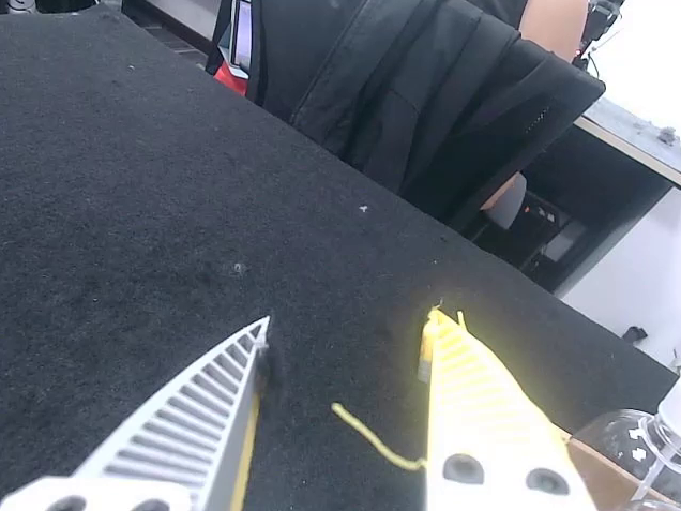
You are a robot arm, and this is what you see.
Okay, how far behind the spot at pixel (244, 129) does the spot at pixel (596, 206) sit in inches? 50
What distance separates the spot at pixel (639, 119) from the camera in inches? 78
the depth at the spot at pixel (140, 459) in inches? 3
